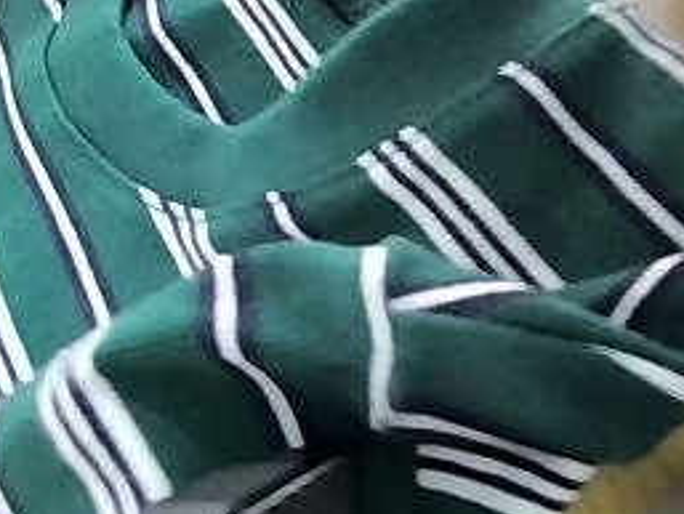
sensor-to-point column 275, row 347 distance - 0.094 m
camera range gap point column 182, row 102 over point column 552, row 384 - 0.069 m
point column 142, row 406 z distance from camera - 0.100 m
